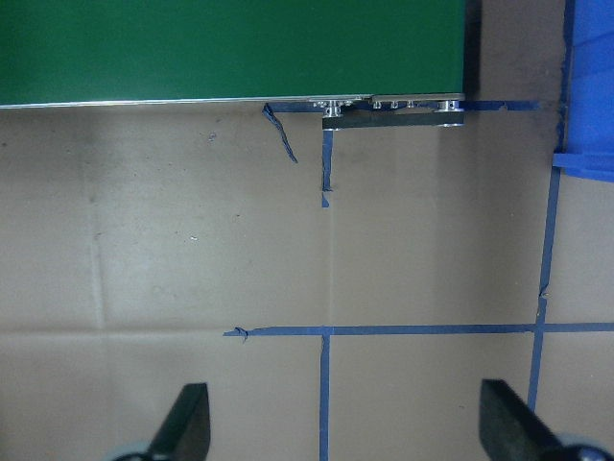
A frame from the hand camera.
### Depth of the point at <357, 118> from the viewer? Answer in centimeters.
39.9

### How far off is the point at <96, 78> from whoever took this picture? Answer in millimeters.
372

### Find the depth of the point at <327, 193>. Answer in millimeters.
465

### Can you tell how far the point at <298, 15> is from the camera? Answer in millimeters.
367

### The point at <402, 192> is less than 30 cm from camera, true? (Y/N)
N

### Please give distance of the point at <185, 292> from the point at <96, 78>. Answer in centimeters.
22.8

